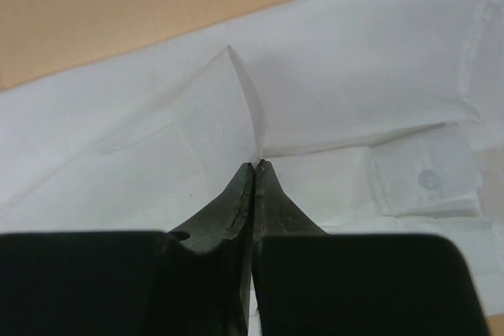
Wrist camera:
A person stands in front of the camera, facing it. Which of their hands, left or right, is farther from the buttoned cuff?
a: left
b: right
b
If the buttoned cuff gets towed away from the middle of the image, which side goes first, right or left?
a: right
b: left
a
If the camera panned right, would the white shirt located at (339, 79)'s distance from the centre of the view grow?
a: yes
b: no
b
